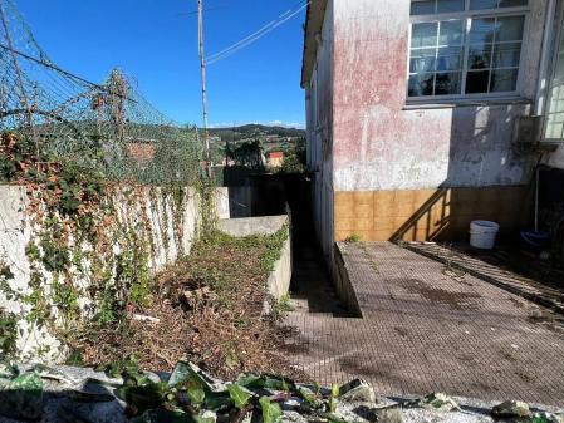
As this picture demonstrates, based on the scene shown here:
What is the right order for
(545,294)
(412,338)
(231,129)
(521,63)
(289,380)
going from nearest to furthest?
(289,380) → (412,338) → (545,294) → (521,63) → (231,129)

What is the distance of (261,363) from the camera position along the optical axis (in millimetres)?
2776

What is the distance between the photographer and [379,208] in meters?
6.48

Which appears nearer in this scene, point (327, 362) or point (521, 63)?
point (327, 362)

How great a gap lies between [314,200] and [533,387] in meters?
8.41

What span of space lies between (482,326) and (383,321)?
1058mm

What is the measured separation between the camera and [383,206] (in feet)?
21.2

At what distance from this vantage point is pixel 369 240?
21.8 feet

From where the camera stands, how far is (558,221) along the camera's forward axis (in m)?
5.67

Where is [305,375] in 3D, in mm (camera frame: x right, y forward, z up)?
(202, 2671, -1408)

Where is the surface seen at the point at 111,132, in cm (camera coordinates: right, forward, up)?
(-204, 365, 94)

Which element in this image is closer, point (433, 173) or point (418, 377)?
point (418, 377)

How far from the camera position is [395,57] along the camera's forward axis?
19.4 ft

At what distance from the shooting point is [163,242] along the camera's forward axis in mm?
4622

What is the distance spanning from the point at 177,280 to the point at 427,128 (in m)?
5.32

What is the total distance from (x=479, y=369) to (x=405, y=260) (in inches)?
113

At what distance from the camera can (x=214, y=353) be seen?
9.04 ft

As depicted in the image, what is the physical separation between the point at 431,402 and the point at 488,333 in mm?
2762

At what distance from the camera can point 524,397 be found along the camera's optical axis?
2.44 meters

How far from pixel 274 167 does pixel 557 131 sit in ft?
37.6

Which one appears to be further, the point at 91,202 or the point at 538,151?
the point at 538,151

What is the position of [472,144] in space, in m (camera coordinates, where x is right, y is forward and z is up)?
(3.71, 6.15, 1.30)

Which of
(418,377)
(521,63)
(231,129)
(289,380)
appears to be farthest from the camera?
(231,129)
